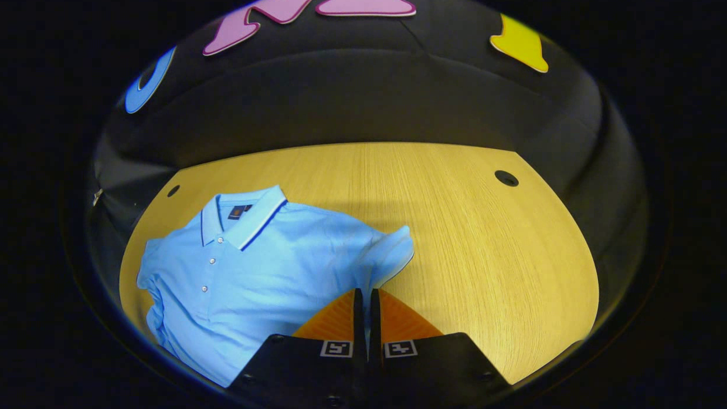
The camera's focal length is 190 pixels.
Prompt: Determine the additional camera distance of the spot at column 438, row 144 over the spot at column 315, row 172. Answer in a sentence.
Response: Seen from the camera, the spot at column 438, row 144 lies further off than the spot at column 315, row 172 by about 5.7 cm.

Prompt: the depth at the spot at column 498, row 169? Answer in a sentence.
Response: The spot at column 498, row 169 sits 29.7 cm from the camera.

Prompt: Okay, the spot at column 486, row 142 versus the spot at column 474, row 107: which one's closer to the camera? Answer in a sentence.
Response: Looking at the spot at column 486, row 142 and the spot at column 474, row 107, the camera sits closer to the spot at column 474, row 107.

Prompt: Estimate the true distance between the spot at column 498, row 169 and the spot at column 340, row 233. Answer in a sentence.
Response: Between the spot at column 498, row 169 and the spot at column 340, row 233, the distance is 32.6 cm.

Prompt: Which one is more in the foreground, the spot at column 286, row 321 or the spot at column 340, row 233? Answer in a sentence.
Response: In this photo, of the spot at column 286, row 321 and the spot at column 340, row 233, the one closer to the camera is the spot at column 286, row 321.

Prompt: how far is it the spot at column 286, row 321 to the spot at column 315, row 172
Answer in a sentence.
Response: The actual distance between the spot at column 286, row 321 and the spot at column 315, row 172 is close to 25.8 cm.

